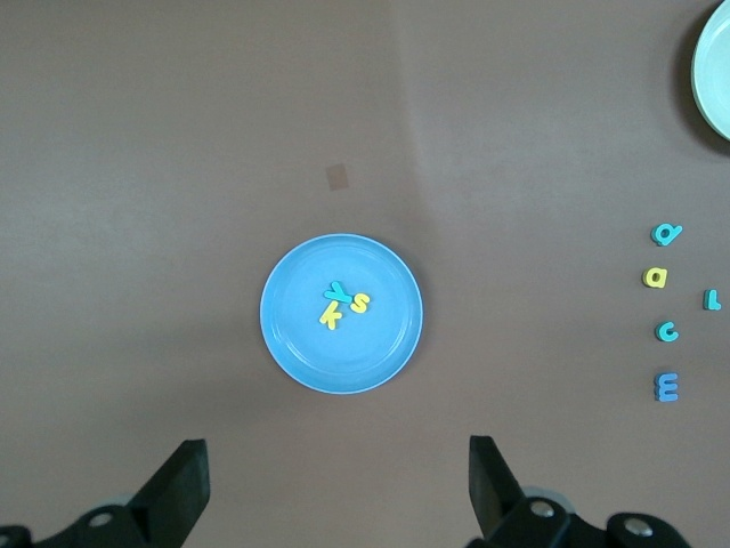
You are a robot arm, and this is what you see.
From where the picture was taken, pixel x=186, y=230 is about 21.8 in away.
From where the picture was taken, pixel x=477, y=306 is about 22.0 in away.
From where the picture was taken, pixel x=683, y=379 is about 22.3 in away.
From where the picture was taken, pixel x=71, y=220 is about 21.8 in away.
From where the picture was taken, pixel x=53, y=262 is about 22.0 in away.
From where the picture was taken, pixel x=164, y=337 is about 22.3 in away.
